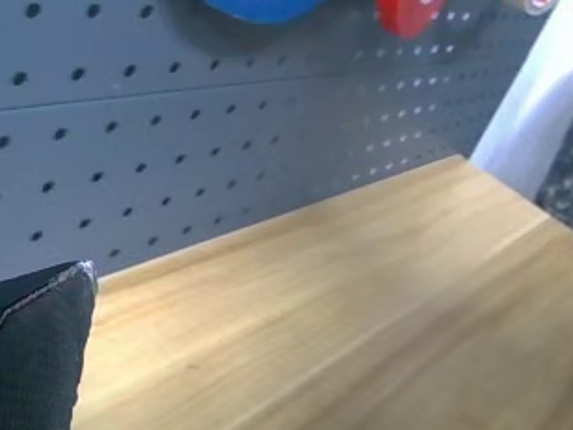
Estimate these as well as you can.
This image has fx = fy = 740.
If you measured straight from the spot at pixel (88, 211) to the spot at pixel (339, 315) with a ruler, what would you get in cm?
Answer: 15.6 cm
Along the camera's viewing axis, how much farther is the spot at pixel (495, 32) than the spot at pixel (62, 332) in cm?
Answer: 45.2 cm
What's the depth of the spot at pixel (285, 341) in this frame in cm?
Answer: 37.6 cm
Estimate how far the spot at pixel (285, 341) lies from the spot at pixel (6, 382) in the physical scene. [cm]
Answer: 30.7 cm
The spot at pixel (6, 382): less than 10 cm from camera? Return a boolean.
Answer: True
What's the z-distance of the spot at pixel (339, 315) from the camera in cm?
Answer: 40.9 cm
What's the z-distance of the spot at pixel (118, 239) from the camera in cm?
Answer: 35.3 cm
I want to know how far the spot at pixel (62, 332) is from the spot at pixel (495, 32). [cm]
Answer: 51.0 cm
